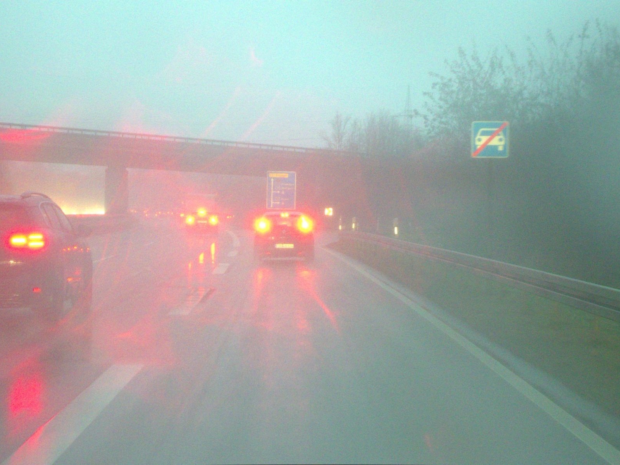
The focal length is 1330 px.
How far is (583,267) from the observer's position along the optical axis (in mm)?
21542

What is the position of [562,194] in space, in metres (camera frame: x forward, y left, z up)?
(21.70, -4.12, 0.62)

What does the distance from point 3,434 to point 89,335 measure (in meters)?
1.46

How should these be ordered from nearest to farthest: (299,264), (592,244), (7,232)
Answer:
1. (7,232)
2. (592,244)
3. (299,264)

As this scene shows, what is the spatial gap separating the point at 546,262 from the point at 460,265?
1.39 metres

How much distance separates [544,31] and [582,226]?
3.22 metres

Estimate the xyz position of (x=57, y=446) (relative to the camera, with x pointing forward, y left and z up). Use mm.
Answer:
(8514, 1615, -1364)

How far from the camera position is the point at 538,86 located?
71.1 feet

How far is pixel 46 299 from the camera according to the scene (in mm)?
15137

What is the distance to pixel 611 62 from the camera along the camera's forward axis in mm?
21417

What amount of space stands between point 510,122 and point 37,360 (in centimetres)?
989

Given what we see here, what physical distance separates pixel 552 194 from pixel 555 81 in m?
1.83

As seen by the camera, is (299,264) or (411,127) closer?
(411,127)

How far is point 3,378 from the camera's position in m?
14.9

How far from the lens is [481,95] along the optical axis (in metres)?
21.8

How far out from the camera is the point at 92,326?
15333 mm

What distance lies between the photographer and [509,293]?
21776 mm

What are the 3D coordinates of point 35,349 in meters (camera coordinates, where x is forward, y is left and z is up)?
(15.05, 3.12, -1.32)

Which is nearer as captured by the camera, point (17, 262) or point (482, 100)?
point (17, 262)

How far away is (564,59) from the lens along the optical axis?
21.6 m

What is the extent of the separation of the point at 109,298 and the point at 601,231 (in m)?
9.53

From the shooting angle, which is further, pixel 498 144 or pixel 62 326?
pixel 498 144

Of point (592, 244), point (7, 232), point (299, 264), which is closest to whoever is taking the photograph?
point (7, 232)
